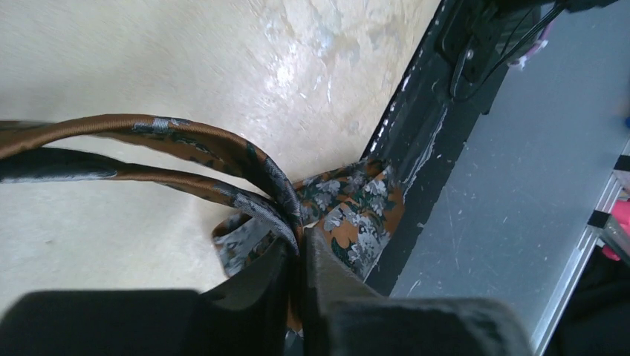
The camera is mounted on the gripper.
How far does the camera sit from pixel column 324, row 257?
=> 0.107 m
Please report the distance between the lens and pixel column 449, row 290.
=> 0.408 m
how much deeper in the frame is pixel column 506, row 23 than pixel column 238, row 292
=> 0.258 m
What's the 3D distance pixel column 238, row 292 to pixel column 449, row 290?
=> 0.396 m
distance camera pixel column 265, row 130
=> 0.249 m
